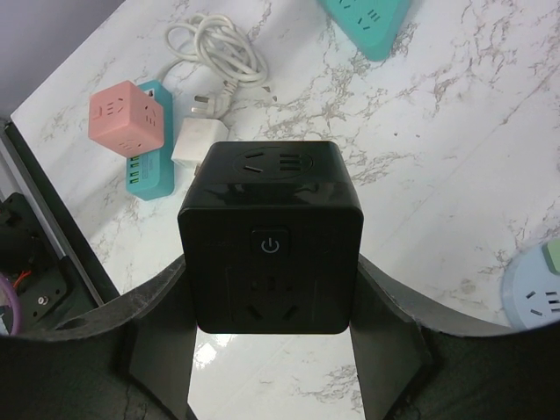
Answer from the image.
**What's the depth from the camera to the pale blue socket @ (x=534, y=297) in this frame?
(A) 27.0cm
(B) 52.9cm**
A

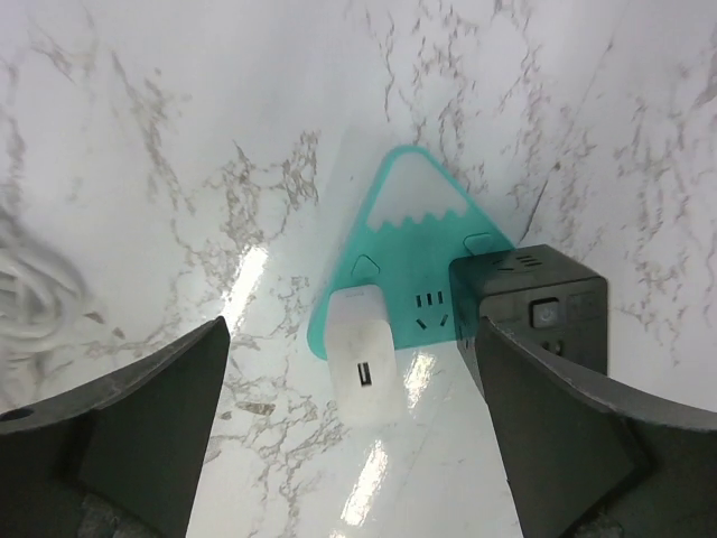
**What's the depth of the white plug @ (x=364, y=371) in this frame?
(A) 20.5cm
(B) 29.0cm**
A

